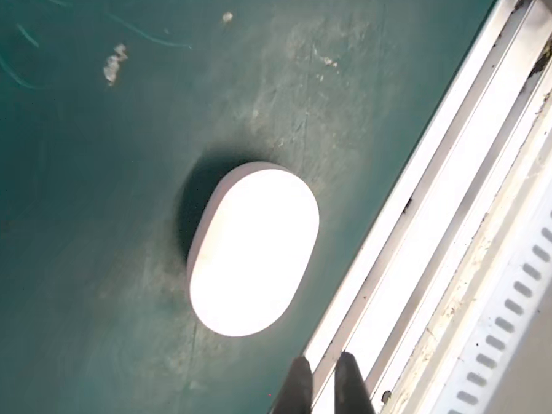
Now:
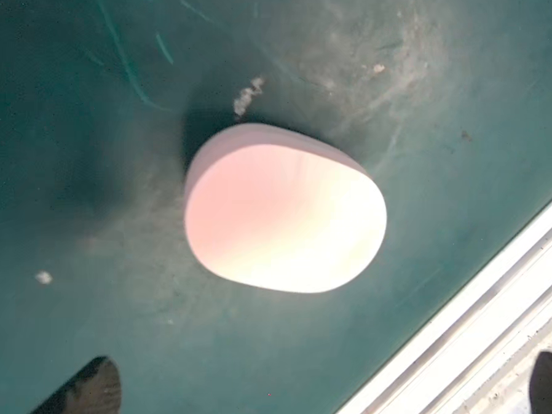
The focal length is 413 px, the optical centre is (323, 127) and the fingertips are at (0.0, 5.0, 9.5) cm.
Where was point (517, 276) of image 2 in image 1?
[431, 185]
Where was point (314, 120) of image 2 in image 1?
[183, 72]
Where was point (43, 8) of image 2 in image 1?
out of view
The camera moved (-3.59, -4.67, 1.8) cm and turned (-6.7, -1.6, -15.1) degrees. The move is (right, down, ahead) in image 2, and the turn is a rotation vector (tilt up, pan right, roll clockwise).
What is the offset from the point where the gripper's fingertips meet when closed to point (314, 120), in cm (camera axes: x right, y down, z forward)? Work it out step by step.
Match in image 1: (183, 72)
Lens distortion: small
Without the rotation = (183, 72) rotated by (6.7, 1.6, 15.1) degrees = (218, -11)
Shift in y = -11 - 120 = -131 px
Pixels from centre = -11 - 127 = -138 px
Depth = (focal length * move down - pixels from centre * move ahead) / shift = (413 * (-4.67) - (-138) * 1.8) / (-131) = (-1928.71 - (-248.4)) / (-131) = -1680.31 / (-131) = 12.8 cm
Right of the camera = (x - centre x) * depth / focal length = (314 - 323) * 12.8 / 413 = -0.3 cm
Down from the camera = (y - centre y) * depth / focal length = (120 - 127) * 12.8 / 413 = -0.2 cm
From the fingertips = (right, down, depth) - fingertips = (-0.3, -0.2, 12.8) - (0.0, 5.0, 9.5) = (-0.3, -5.2, 3.3) cm
Between the fingers? no
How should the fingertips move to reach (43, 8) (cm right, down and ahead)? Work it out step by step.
Match in image 1: out of view, so can't triangulate
Depth ~ 10.2 cm
Right of the camera = (x - centre x) * depth / focal length = (43 - 323) * 10.2 / 413 = -6.9 cm
Down from the camera = (y - centre y) * depth / focal length = (8 - 127) * 10.2 / 413 = -2.9 cm
From the fingertips = (right, down, depth) - fingertips = (-6.9, -2.9, 10.2) - (0.0, 5.0, 9.5) = (-6.9, -7.9, 0.7) cm
Between the fingers? no
